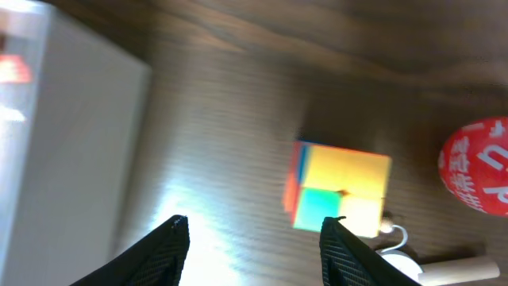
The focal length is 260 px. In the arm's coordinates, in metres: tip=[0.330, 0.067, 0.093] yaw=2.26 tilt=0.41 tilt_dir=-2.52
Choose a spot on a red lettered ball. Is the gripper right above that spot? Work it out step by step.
Red lettered ball: at (473, 155)
Where the gripper would land: (248, 184)
Offset right in the picture ~ 0.135 m
Offset up in the picture ~ 0.026 m
Picture right, in the arm's axes = (cos(yaw), sin(yaw)) = (cos(2.26), sin(2.26)) = (-0.636, 0.772)
Picture up, in the arm's axes = (-sin(yaw), cos(yaw)) = (-0.772, -0.636)
Move = offset right * picture right + offset up * picture up = 0.135 * (-0.636, 0.772) + 0.026 * (-0.772, -0.636) = (-0.106, 0.088) m
Goal = tip + move = (0.330, 0.067) + (-0.106, 0.088) = (0.224, 0.155) m
Length of the move = sqrt((-0.106)**2 + 0.088**2) = 0.138 m
Lined up (within 0.02 m)? 0.138 >= 0.02, so no
